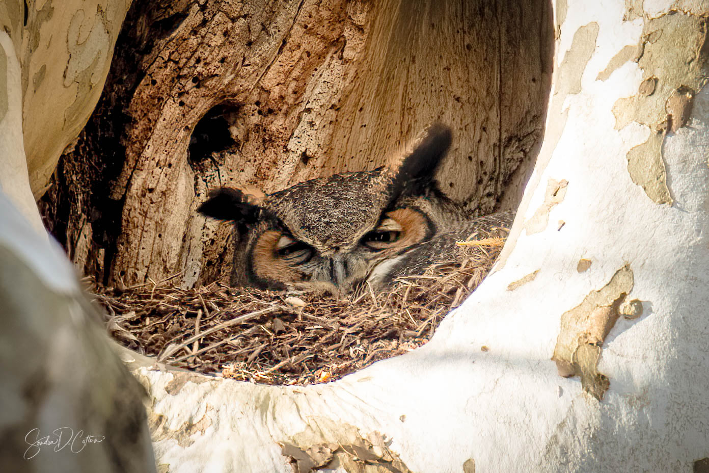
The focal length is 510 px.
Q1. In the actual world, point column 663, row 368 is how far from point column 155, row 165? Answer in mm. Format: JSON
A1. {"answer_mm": 333}

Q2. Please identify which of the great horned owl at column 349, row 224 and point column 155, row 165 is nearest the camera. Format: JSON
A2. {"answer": "point column 155, row 165"}

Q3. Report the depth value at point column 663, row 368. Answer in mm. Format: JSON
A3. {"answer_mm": 148}

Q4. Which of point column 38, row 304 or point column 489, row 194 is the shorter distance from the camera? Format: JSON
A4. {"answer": "point column 38, row 304"}

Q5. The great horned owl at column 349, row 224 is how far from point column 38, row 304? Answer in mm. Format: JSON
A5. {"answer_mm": 344}

